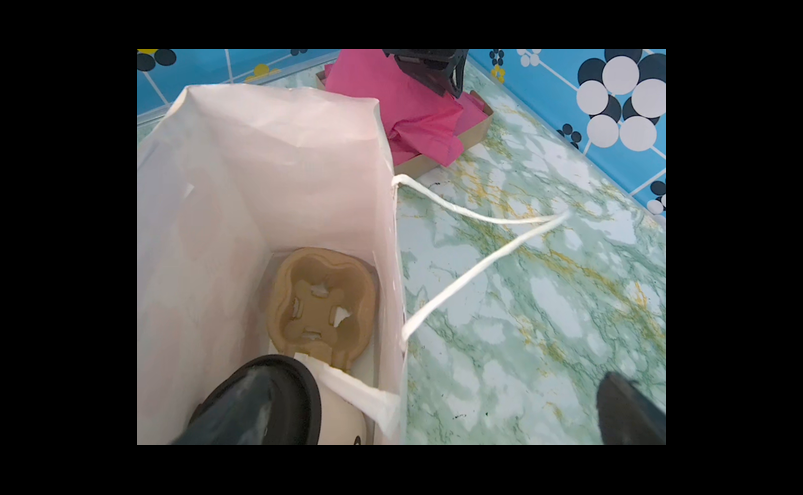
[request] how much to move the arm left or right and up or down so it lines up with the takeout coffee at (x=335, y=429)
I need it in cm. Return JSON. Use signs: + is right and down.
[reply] {"right_cm": -7.0, "down_cm": 16.8}
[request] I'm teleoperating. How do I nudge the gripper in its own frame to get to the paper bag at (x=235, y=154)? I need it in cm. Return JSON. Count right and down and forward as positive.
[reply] {"right_cm": -13.6, "down_cm": -0.6, "forward_cm": 16.5}
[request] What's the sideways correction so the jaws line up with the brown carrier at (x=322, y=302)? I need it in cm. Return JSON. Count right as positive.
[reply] {"right_cm": -12.1}
